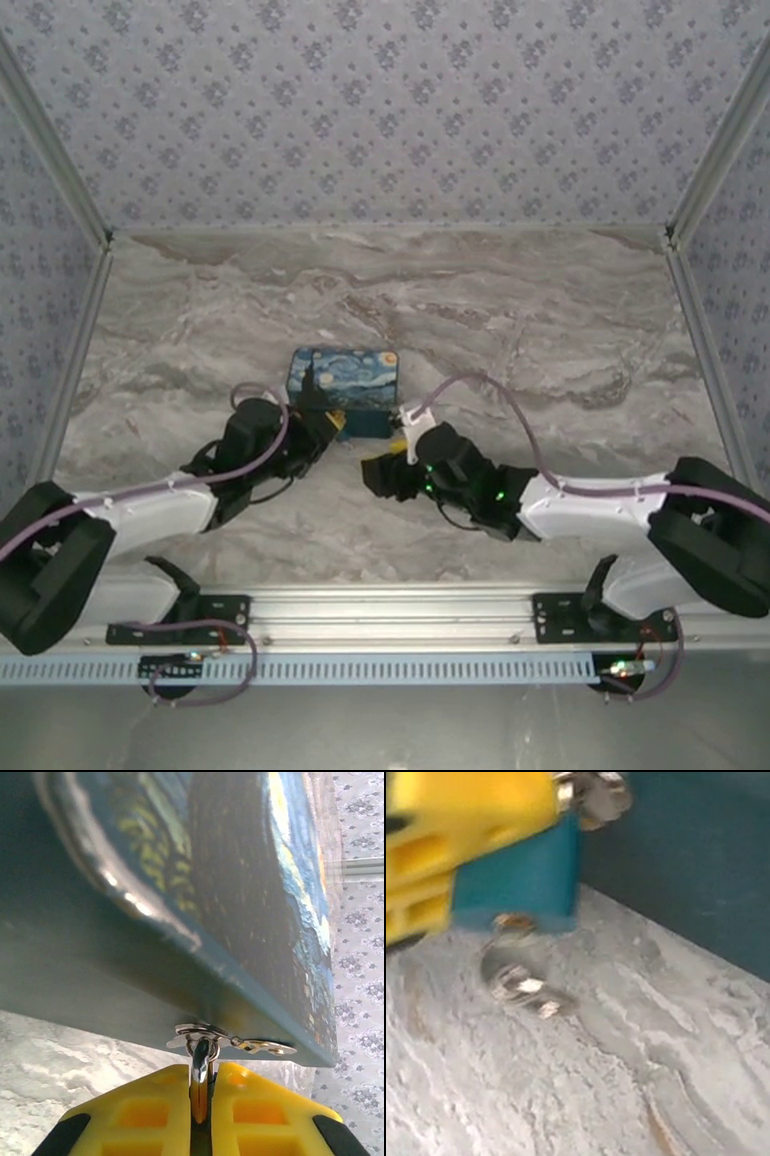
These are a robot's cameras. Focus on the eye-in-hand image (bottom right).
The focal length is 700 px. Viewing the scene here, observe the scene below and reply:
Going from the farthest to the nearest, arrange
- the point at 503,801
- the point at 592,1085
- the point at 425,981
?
the point at 425,981 → the point at 592,1085 → the point at 503,801

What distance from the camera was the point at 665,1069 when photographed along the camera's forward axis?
0.624 feet

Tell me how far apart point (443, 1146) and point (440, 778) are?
12.5cm

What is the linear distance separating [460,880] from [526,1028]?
0.294 ft

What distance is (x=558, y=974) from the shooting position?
0.218m

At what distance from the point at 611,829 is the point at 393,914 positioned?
54mm

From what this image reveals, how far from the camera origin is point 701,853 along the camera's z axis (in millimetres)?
146

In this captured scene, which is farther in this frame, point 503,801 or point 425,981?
point 425,981

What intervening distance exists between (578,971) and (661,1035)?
0.117 ft

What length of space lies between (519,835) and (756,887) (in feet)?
0.164

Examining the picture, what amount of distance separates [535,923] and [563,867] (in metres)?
0.012

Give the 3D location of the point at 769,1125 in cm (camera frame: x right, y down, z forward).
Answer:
(4.7, 3.9, 17.3)

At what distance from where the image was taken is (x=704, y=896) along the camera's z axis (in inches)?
6.42

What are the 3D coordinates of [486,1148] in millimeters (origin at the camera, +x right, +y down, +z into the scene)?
(-26, 52, 202)

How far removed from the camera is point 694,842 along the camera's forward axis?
0.473 feet

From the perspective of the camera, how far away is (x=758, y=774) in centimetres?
11.2

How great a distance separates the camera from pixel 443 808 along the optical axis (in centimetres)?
11.6

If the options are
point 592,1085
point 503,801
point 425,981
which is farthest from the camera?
point 425,981

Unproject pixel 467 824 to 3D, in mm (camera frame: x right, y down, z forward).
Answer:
(-20, -25, 123)

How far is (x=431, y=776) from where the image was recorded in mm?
116

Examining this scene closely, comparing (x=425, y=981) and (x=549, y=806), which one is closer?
(x=549, y=806)

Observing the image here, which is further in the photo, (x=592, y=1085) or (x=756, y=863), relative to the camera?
(x=592, y=1085)

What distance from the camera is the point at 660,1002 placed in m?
0.199
